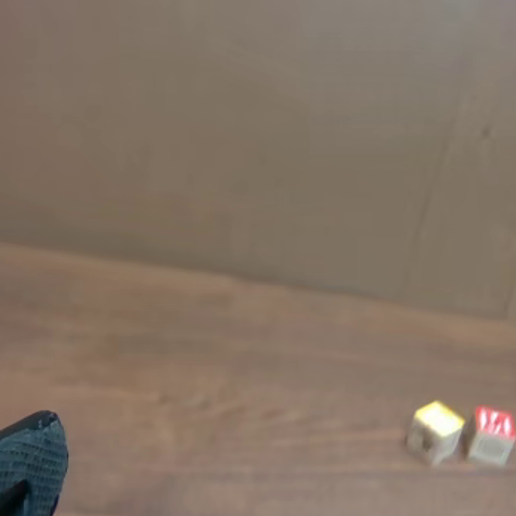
Question: quick check: the whitish block at 436,429 left or right of the tool tip
Answer: right

Question: Tell me how much farther the gripper must advance to line up with the whitish block at 436,429. Use inches. No need to be exact.
Answer: 8 inches

